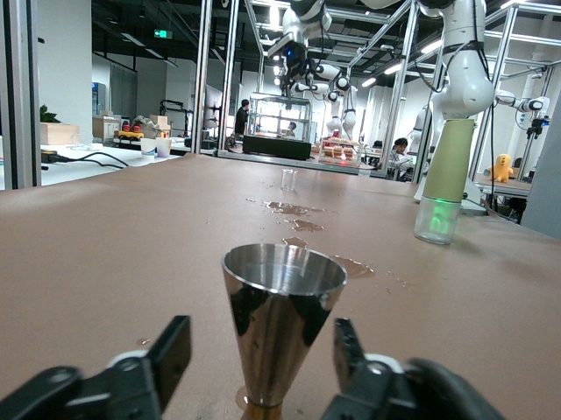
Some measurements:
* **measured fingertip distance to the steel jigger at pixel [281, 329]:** 3.6 centimetres
